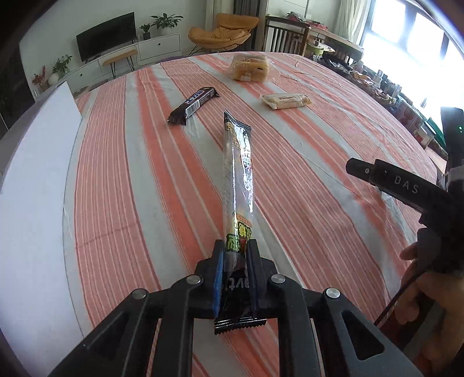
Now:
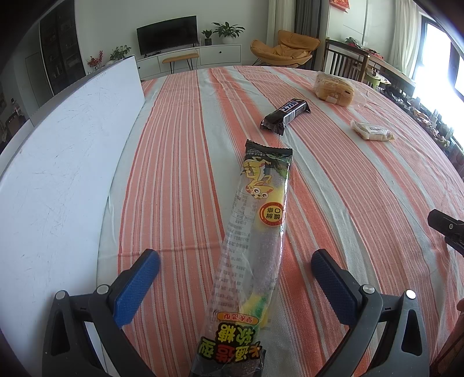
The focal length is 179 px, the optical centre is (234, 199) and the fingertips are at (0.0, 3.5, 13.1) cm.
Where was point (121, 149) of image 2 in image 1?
[67, 167]
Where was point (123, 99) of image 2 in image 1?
[61, 126]
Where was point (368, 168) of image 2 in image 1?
[271, 135]
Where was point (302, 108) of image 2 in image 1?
[208, 95]
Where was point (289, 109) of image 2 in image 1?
[193, 100]
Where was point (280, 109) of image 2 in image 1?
[185, 102]
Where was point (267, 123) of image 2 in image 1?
[172, 118]
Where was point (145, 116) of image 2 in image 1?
[82, 133]
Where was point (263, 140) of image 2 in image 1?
[169, 134]
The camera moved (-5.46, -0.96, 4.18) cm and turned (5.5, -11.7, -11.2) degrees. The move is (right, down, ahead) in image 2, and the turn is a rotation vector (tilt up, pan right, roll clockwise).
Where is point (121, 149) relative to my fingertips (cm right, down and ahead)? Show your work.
Same point in image 1: (67, 167)
Lens distortion: too large to triangulate
Depth by eye ≈ 17.9 cm
Right of the camera ≈ -13.6 cm
Down from the camera ≈ -6.1 cm
Offset = (right, down, depth) - fingertips = (-13.6, -6.1, 17.9) - (0.0, 3.5, 13.1) = (-13.6, -9.6, 4.8) cm
Between the fingers? no
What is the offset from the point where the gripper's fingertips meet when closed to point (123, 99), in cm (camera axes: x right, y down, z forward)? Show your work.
Same point in image 1: (61, 126)
Lens distortion: too large to triangulate
Depth by eye ≈ 18.0 cm
Right of the camera ≈ -15.0 cm
Down from the camera ≈ -13.5 cm
Offset = (right, down, depth) - fingertips = (-15.0, -13.5, 18.0) - (0.0, 3.5, 13.1) = (-15.0, -17.0, 4.9) cm
Between the fingers? no
